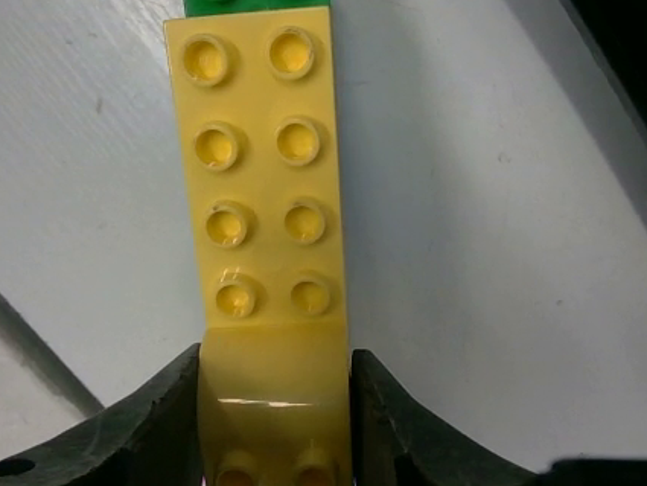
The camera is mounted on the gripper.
distance camera to the spot at (516, 101): 6.8 in
distance camera to the spot at (111, 361): 8.3 in
distance camera to the spot at (388, 194): 7.2 in
distance camera to the spot at (165, 483): 3.6 in
distance camera to the spot at (133, 310): 8.0 in
